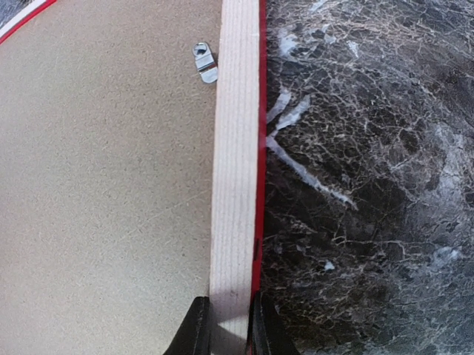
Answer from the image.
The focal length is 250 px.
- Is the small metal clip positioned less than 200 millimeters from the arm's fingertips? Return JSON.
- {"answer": true}
